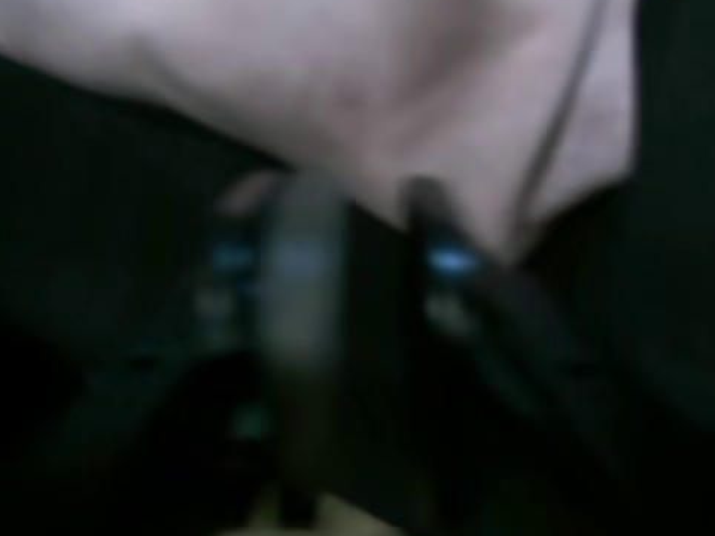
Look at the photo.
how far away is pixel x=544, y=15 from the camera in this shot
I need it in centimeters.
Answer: Approx. 15.7 centimeters.
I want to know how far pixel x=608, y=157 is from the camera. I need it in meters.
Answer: Approx. 0.155 meters.
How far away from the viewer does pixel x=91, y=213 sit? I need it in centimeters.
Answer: Approx. 25.3 centimeters.
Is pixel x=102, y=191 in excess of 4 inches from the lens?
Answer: Yes.
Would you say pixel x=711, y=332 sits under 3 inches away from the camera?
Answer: No.
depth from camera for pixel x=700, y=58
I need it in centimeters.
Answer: Approx. 15.1 centimeters.
